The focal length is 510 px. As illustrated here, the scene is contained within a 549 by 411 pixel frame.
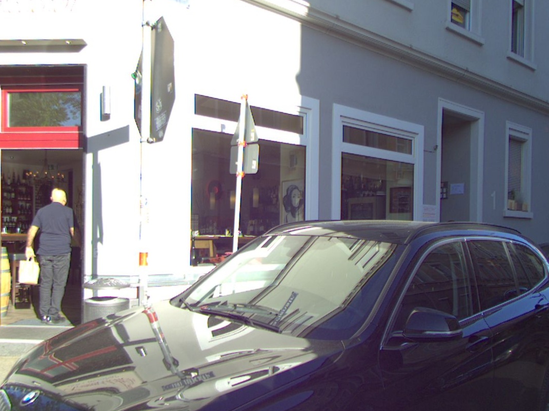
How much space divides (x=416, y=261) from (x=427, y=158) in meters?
7.60

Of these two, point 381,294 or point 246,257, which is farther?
point 381,294

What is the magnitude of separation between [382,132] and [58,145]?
20.5 feet

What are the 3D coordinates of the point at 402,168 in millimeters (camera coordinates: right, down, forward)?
(2390, -656, 9962)

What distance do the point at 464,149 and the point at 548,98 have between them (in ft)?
10.6

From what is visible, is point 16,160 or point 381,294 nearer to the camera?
point 381,294

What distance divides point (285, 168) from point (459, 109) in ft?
15.0

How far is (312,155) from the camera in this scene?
25.8ft

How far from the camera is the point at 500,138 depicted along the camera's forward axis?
39.2ft

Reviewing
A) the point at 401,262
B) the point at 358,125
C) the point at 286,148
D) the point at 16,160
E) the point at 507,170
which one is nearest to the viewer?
the point at 401,262

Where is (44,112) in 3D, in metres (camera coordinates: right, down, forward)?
(-3.80, -1.48, 8.18)

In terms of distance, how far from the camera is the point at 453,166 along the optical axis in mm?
11995

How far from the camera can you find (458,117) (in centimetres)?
1160

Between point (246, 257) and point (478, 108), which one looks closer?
point (246, 257)

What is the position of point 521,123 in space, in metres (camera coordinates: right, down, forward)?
(5.76, -1.85, 12.65)

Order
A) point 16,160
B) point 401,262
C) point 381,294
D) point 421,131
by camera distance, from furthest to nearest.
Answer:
point 16,160 → point 421,131 → point 381,294 → point 401,262

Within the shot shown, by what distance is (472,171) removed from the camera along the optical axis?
1168cm

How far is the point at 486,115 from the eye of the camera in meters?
11.5

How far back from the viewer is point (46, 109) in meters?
7.98

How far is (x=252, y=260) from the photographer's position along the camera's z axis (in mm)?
3471

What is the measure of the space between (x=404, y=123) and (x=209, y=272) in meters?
6.81

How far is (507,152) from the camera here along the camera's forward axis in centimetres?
1214

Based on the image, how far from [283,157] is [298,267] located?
4.49 meters
